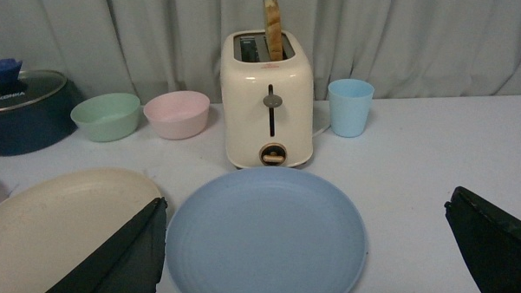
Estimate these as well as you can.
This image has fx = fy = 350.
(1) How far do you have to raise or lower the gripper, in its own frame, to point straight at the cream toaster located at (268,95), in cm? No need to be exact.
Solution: Down 13 centimeters.
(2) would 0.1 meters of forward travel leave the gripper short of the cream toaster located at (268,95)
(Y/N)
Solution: Y.
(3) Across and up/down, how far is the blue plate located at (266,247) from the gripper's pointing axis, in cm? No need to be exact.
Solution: Left 1 centimeter / down 26 centimeters.
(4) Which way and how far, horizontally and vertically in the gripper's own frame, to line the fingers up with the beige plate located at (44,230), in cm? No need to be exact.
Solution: Left 29 centimeters / down 26 centimeters.
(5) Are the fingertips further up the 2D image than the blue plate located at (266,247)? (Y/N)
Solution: Y.
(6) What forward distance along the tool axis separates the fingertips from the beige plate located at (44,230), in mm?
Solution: 226 millimeters.
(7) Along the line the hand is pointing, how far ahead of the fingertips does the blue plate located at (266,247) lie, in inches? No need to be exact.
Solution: 8 inches.
